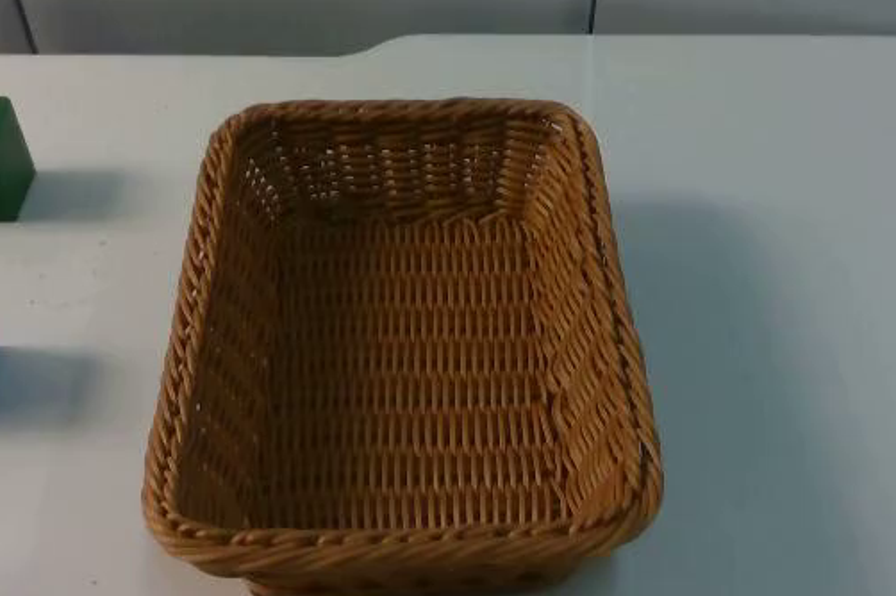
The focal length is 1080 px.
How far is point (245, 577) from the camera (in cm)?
41.8
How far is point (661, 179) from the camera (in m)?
0.639
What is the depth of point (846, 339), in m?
0.550
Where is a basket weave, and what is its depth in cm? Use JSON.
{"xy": [406, 413], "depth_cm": 51.6}
